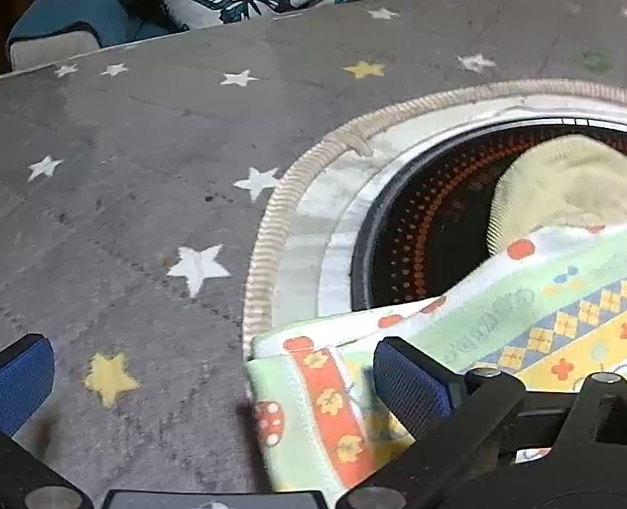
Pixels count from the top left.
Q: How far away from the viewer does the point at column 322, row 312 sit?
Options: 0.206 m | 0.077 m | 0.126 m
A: 0.206 m
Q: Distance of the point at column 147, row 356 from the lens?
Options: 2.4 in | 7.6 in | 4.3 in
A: 7.6 in
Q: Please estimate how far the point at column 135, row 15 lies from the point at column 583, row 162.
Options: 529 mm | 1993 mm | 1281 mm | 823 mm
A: 1281 mm
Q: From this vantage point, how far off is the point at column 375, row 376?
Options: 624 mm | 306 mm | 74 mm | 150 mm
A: 150 mm
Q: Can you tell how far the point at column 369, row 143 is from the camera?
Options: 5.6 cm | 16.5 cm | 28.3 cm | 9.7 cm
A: 28.3 cm
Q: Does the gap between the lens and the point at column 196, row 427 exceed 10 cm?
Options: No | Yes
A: Yes
